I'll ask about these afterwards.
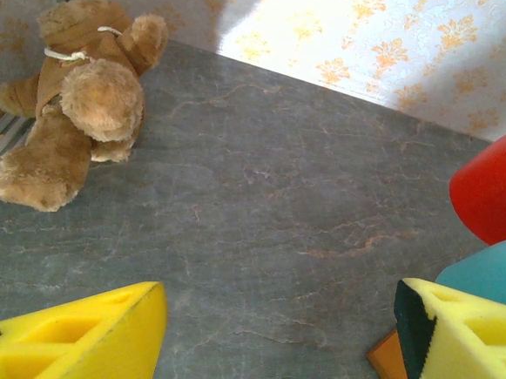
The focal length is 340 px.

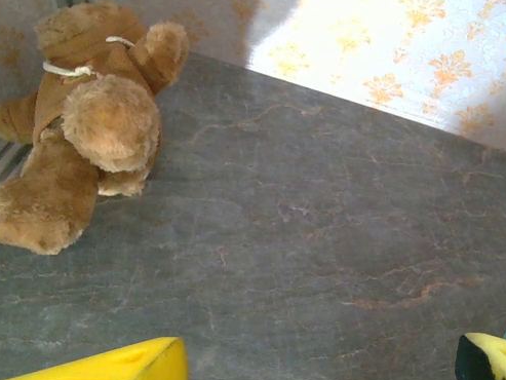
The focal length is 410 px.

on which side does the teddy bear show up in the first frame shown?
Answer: left
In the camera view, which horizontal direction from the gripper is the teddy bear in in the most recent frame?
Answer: left
